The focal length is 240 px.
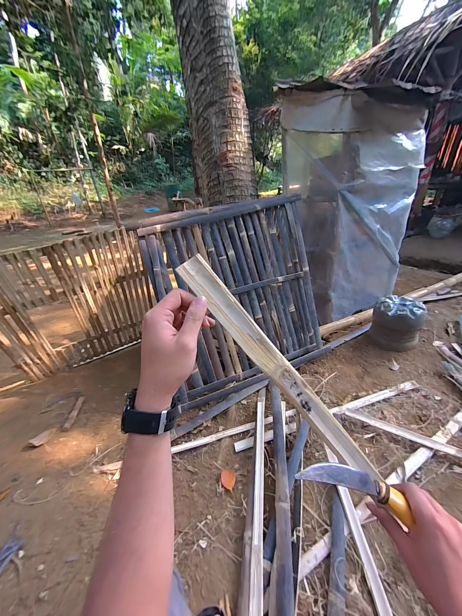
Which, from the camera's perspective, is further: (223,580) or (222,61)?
(222,61)

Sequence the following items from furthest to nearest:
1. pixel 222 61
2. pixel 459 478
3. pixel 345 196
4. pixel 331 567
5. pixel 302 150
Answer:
pixel 302 150, pixel 345 196, pixel 222 61, pixel 459 478, pixel 331 567

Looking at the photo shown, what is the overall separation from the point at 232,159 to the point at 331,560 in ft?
5.144

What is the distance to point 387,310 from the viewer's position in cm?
129.9

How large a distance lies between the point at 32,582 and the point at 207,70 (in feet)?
6.690

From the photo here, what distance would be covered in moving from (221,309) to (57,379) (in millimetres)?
1795

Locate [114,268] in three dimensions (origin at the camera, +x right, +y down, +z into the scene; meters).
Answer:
(-0.679, -0.232, 1.401)

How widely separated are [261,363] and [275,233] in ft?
3.799

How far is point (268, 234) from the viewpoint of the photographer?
1.314 metres

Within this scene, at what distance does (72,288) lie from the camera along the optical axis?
4.365 ft

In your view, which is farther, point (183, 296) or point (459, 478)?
point (459, 478)

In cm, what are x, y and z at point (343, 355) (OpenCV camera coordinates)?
(63.0, 26.8, 134.4)

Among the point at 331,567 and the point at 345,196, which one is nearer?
the point at 331,567

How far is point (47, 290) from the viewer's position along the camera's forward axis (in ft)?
4.114

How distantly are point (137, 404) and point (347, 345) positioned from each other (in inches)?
55.30

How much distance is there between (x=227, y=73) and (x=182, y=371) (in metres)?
1.504

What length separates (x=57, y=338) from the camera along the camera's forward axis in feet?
6.788

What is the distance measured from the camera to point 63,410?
131.1cm

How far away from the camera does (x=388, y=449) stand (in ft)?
2.896

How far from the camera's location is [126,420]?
0.243 m

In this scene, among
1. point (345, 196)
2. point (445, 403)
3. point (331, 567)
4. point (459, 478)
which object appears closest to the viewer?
point (331, 567)

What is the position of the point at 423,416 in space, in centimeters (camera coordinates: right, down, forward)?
(79.6, 45.1, 99.6)

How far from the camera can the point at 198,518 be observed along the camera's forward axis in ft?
2.546
